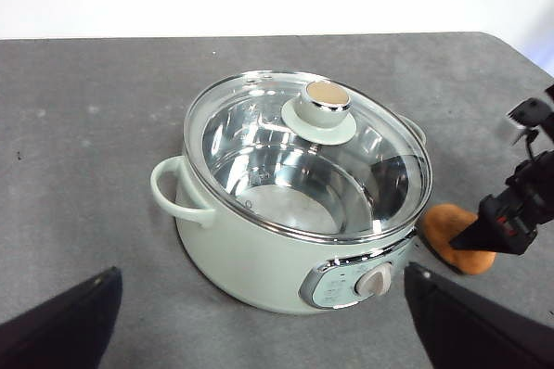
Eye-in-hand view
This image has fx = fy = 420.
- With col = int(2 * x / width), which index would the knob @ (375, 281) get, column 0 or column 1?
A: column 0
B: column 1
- B
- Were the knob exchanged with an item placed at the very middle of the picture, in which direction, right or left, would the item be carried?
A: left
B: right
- B
